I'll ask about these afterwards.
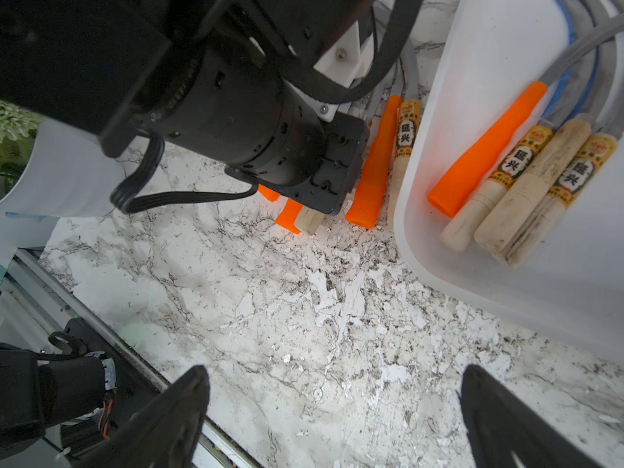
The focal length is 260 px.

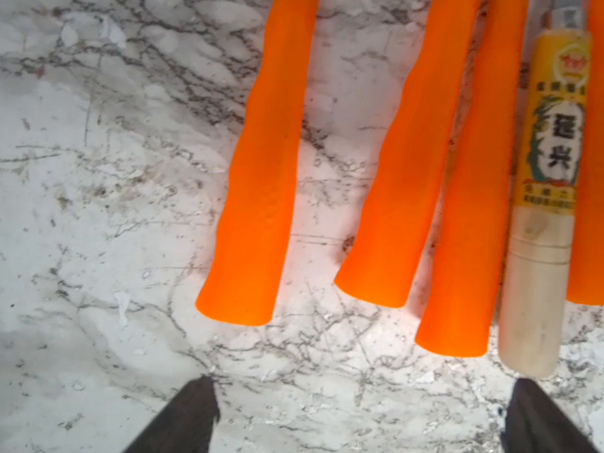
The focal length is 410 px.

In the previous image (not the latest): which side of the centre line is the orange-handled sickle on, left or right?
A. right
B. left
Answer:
A.
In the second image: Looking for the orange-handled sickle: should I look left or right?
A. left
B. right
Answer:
B.
